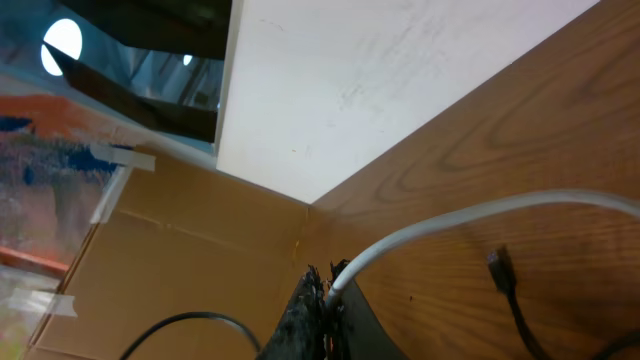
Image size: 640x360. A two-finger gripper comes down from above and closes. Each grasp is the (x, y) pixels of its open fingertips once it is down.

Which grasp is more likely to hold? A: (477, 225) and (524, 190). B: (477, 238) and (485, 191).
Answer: B

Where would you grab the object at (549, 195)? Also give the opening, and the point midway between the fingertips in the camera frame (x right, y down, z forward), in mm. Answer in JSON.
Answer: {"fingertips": [[502, 193], [502, 226]], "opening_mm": 38, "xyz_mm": [194, 32, 337]}

